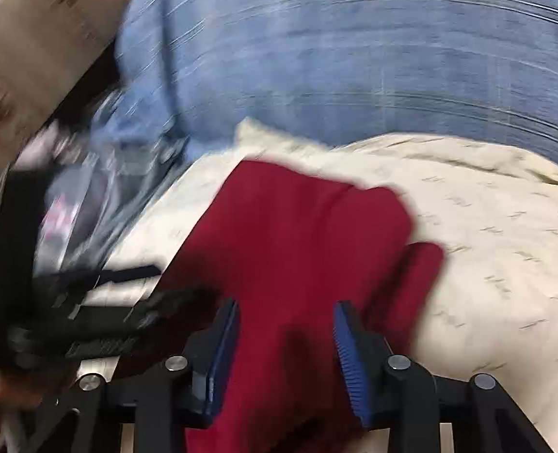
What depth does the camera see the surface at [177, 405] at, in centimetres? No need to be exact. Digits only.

6

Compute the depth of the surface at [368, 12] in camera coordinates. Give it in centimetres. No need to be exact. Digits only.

32

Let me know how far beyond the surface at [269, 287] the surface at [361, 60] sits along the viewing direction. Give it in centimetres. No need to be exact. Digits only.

15

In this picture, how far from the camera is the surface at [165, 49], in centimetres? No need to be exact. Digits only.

50

